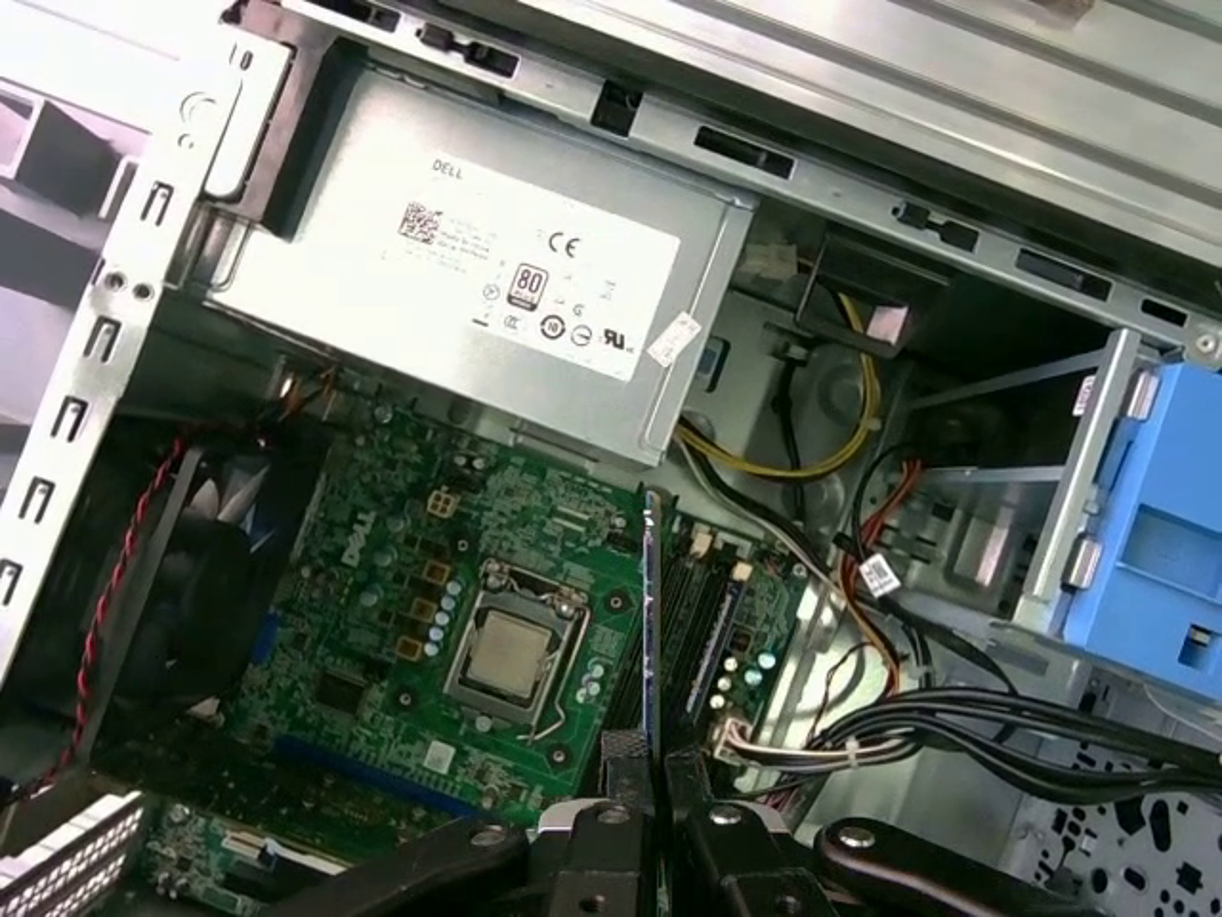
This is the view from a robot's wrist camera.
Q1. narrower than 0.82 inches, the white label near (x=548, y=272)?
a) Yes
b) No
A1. b) No

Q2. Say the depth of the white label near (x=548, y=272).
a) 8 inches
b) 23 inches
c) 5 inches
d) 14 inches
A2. a) 8 inches

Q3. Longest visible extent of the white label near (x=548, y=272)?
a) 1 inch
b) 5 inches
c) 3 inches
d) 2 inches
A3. c) 3 inches

